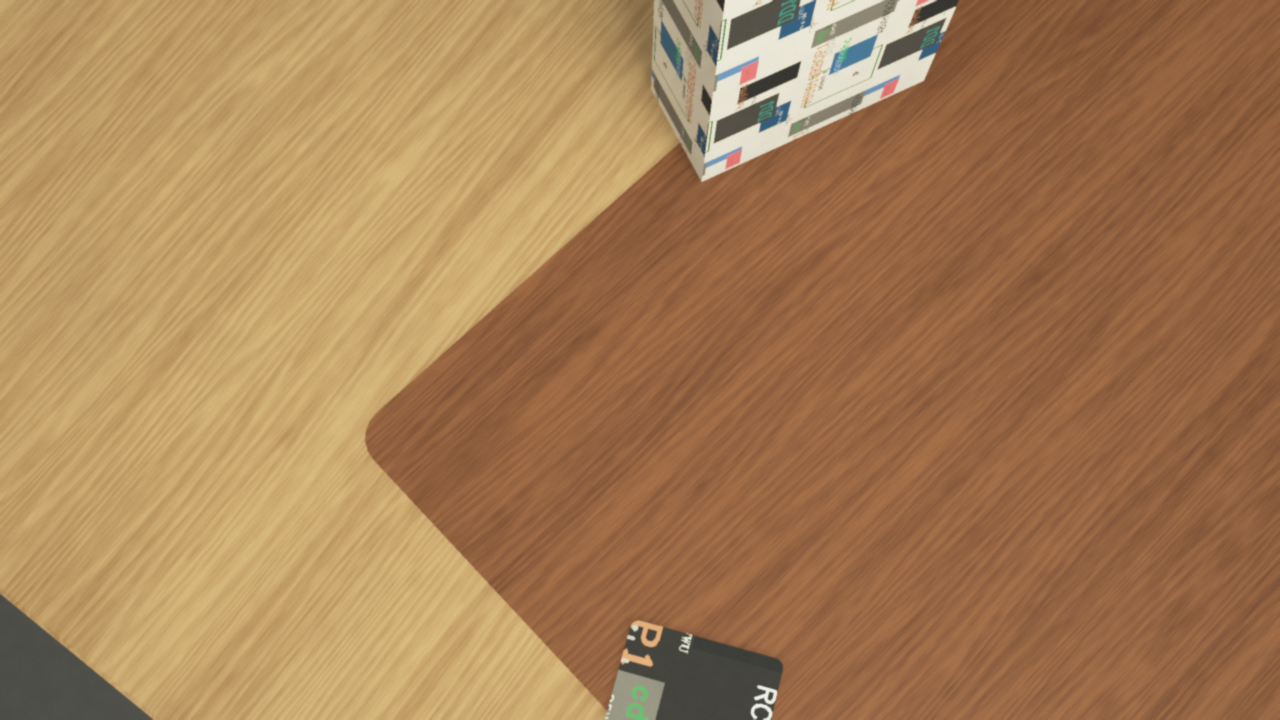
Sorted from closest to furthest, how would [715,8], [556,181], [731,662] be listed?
[715,8] → [731,662] → [556,181]

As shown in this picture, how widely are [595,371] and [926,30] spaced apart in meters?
0.169

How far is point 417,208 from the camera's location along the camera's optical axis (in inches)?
20.01

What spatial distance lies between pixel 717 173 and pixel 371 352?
145 mm

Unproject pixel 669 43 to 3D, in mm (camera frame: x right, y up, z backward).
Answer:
(10, 109, -466)

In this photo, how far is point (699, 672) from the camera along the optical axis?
18.11 inches

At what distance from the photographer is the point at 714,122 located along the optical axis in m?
0.465

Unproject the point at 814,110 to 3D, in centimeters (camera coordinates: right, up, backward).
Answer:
(6.4, 9.2, -49.8)

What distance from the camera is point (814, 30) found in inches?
17.12

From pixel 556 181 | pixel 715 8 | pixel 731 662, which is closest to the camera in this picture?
pixel 715 8

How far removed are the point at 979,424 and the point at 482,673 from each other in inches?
7.72

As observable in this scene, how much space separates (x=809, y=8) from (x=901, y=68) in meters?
0.093

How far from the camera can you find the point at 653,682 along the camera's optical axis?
0.459 m

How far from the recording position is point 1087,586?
1.543 ft

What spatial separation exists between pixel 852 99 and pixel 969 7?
0.233 ft

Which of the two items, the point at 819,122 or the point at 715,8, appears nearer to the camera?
the point at 715,8

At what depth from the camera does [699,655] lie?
46.2 cm

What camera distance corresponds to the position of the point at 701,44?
430mm

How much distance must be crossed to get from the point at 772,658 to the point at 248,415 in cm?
20.4

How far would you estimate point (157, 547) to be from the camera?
472 mm

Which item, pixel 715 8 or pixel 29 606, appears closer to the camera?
pixel 715 8

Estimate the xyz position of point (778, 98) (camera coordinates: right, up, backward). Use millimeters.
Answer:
(48, 91, -472)
